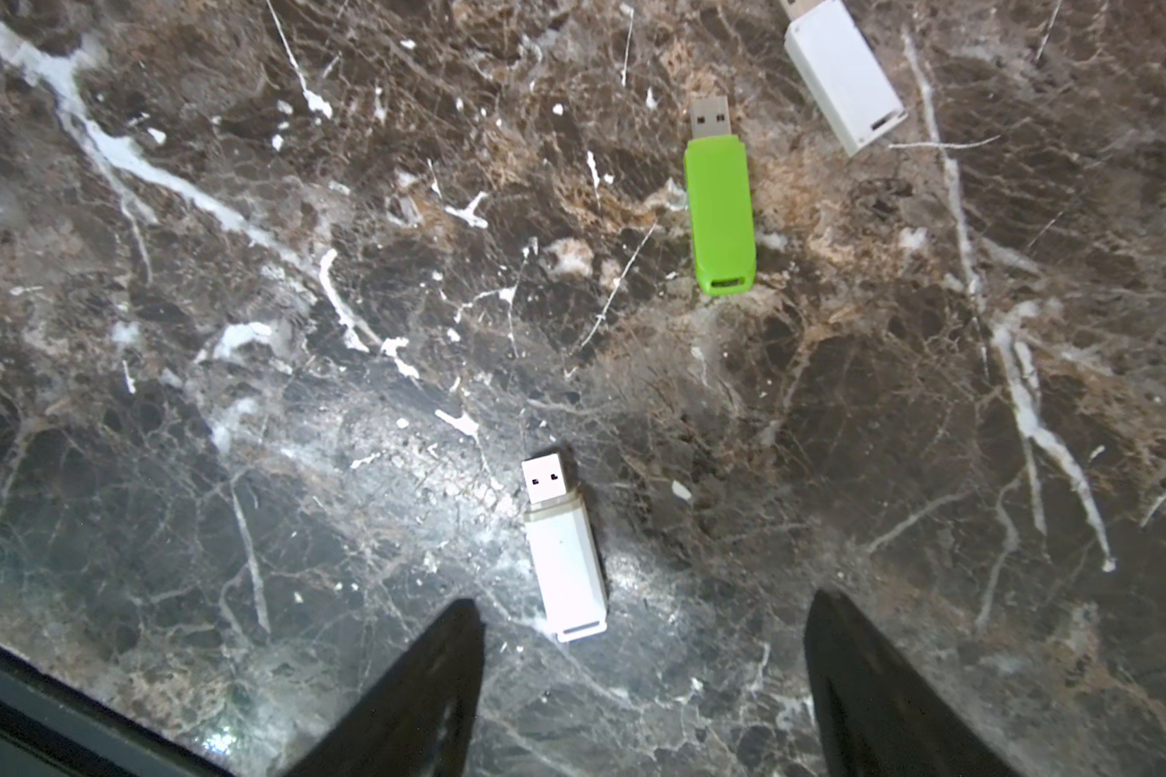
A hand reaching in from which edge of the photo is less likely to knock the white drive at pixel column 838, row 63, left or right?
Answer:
left
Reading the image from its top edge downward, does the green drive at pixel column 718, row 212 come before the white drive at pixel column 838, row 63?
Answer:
no
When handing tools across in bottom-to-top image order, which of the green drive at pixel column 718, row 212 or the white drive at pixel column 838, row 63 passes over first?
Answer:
the green drive
